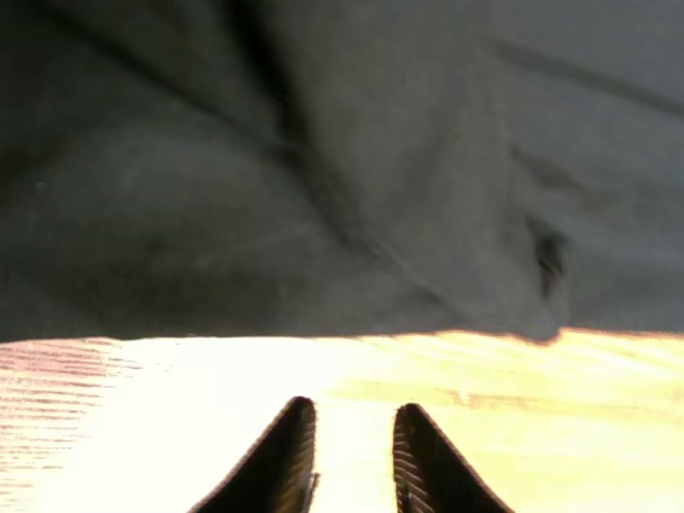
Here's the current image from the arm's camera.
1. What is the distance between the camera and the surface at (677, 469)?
approximately 31.0 centimetres
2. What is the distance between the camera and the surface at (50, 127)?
approximately 12.5 centimetres
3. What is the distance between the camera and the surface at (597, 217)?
approximately 19.8 centimetres
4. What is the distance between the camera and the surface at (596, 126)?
approximately 17.9 centimetres
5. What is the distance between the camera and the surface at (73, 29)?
approximately 11.9 centimetres
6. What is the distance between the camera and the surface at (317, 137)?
approximately 14.7 centimetres
